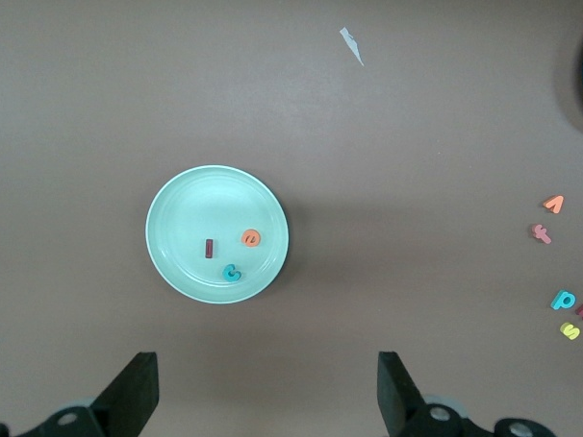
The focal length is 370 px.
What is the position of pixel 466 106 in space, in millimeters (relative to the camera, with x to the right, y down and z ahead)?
(236, -152, 501)

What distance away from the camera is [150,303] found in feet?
1.842

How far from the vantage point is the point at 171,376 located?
58.4 centimetres

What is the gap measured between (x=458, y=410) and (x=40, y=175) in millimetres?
727

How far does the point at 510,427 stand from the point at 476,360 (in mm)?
555

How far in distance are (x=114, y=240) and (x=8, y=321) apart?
220 mm

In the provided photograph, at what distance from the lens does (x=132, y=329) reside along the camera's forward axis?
57.0 centimetres

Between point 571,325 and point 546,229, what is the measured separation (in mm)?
159

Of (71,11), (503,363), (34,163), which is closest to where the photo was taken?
(71,11)

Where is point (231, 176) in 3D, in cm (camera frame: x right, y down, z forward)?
(-8.2, -5.8, 51.2)

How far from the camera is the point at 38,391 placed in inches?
23.30

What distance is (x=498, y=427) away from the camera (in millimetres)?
98

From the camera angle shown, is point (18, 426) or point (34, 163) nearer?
point (34, 163)

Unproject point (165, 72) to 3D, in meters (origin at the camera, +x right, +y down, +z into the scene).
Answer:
(-0.168, -0.196, 0.497)

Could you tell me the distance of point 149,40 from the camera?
19.29 inches

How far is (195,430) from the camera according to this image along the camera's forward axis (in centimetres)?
60.3

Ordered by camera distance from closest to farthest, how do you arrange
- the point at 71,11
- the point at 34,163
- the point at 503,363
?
1. the point at 71,11
2. the point at 34,163
3. the point at 503,363

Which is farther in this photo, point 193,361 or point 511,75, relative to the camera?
point 193,361

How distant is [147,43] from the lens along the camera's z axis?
0.491 metres

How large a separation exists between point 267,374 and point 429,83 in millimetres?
488

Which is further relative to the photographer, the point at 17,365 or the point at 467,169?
the point at 17,365

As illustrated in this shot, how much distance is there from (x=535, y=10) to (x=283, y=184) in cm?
39.8

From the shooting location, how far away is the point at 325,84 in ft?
1.635
